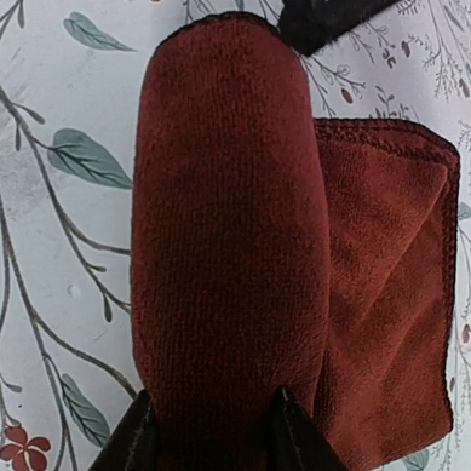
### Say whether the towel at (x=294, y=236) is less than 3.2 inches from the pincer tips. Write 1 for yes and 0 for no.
1

